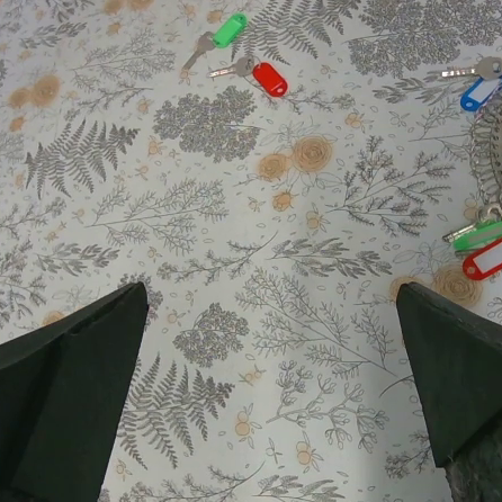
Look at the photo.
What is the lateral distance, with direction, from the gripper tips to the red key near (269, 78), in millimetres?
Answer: Left by 7 millimeters.
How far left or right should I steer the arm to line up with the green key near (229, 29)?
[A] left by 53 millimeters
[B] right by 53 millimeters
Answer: [A]
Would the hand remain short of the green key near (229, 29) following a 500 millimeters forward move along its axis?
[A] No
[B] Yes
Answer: [A]
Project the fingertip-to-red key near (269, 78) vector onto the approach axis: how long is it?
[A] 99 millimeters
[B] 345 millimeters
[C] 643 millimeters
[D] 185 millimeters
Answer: [B]
